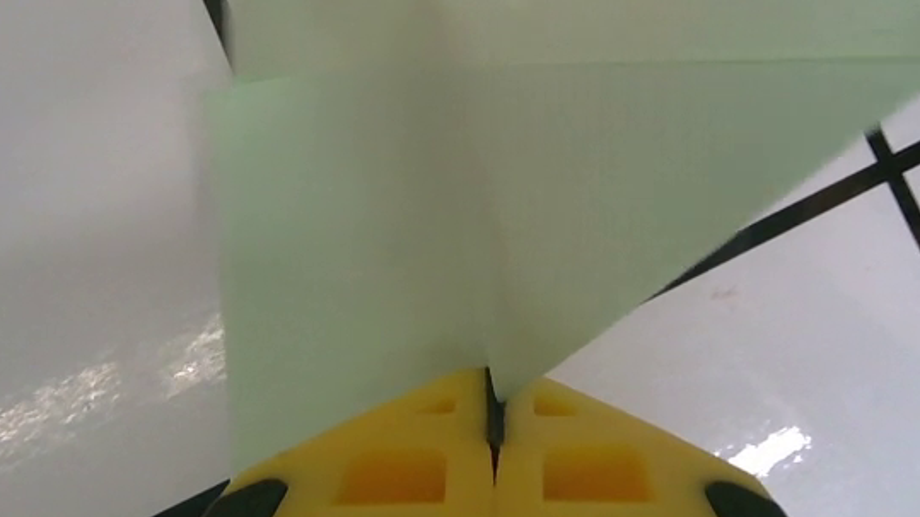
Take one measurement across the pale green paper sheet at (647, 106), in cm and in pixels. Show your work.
Physical size ≈ 12.5 cm
Opposite edges: (214, 106), (893, 106)
Apparent size = 893 − 214 = 679 px
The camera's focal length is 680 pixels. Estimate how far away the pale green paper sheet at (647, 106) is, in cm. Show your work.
Distance from the camera = focal length × physical size ÷ apparent size = 680 × 12.5 ÷ 679 = 12.5 cm
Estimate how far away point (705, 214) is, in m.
0.122
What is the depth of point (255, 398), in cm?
11.0
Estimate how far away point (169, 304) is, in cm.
11.0
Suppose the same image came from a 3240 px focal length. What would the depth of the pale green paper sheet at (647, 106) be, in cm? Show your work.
Distance from the camera = focal length × physical size ÷ apparent size = 3240 × 12.5 ÷ 679 = 59.6 cm
